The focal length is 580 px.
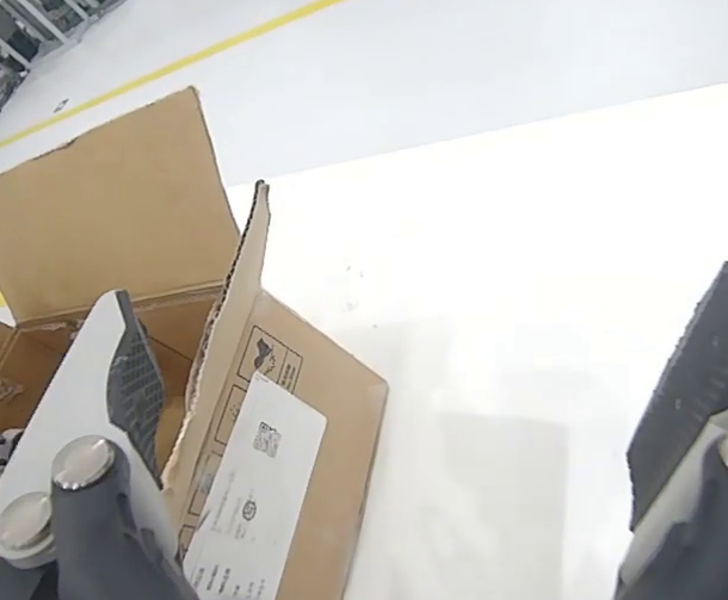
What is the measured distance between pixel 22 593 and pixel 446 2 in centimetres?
218.6

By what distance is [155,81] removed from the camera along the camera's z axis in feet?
10.30

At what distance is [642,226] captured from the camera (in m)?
0.40

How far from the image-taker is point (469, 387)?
0.42 metres

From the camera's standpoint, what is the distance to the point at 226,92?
2563 mm

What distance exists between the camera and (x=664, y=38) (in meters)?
1.32

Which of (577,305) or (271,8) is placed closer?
(577,305)

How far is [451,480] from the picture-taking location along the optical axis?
0.40 m

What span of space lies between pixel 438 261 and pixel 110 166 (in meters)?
0.26

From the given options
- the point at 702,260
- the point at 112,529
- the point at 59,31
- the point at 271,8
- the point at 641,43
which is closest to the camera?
the point at 112,529

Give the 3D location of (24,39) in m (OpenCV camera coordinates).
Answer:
(-2.921, -2.217, 4.958)

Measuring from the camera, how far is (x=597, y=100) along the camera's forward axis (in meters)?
1.33

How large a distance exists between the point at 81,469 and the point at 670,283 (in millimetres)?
377

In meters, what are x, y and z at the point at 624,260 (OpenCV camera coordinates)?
(0.186, -0.028, 0.398)

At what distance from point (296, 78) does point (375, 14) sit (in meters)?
0.40

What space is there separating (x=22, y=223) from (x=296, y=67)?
205.3cm

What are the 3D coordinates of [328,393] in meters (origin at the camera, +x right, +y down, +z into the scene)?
(-0.026, 0.064, 0.402)

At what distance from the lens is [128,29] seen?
4.03 meters

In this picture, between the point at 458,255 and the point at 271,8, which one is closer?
the point at 458,255

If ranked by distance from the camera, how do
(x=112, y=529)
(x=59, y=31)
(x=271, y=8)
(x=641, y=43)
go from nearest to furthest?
(x=112, y=529)
(x=641, y=43)
(x=271, y=8)
(x=59, y=31)

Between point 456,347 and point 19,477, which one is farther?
point 456,347

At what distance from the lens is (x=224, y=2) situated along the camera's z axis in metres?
3.22

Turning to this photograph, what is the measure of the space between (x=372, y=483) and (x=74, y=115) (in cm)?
385.5
